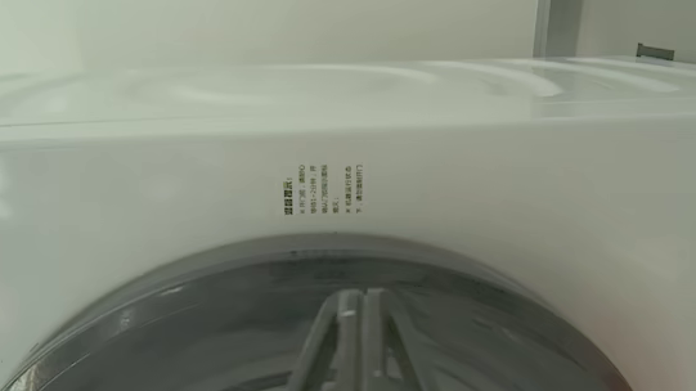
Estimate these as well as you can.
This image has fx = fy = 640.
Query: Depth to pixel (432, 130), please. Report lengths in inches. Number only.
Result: 15
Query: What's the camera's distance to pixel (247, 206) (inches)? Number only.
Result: 15
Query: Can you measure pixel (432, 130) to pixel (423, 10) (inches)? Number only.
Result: 23
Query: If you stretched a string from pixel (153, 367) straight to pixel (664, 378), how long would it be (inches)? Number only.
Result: 14
